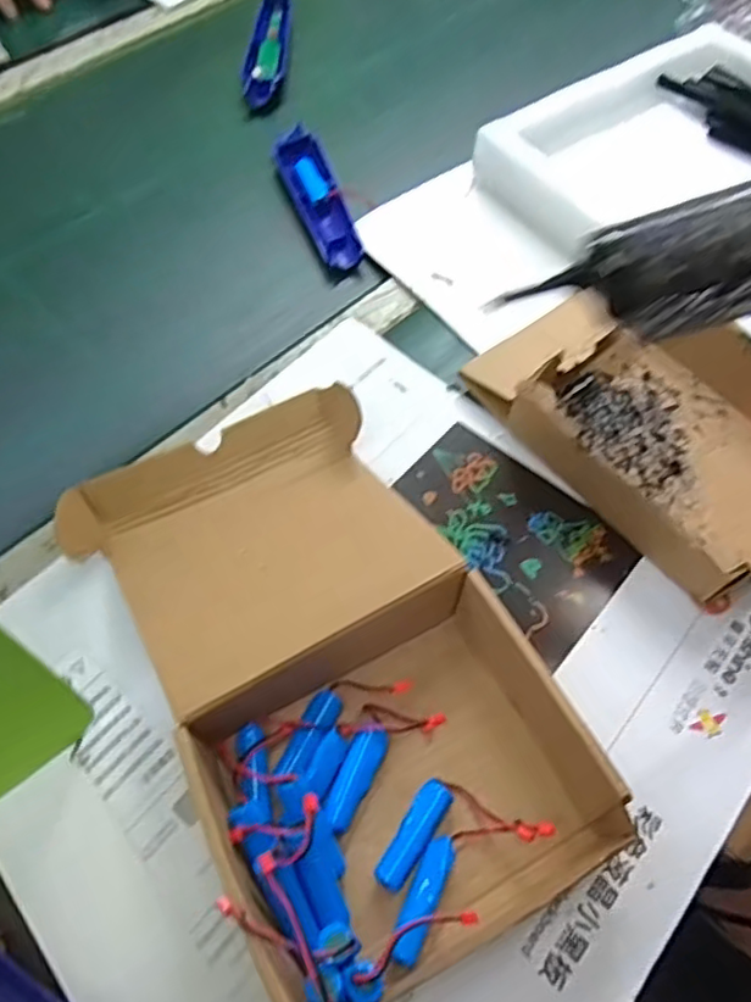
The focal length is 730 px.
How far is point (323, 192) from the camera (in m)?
0.59
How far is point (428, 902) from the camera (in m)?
0.33
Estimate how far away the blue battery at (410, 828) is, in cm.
35.1
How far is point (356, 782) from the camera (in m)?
0.36
